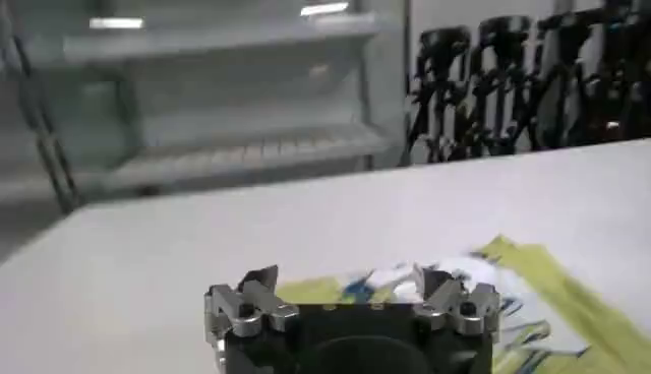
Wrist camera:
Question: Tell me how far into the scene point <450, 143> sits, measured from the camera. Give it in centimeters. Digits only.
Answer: 118.9

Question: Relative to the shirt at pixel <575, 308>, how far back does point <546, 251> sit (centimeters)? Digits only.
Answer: 7.9

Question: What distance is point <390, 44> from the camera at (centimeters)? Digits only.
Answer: 99.1

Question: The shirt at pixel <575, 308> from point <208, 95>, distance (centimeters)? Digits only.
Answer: 132.1

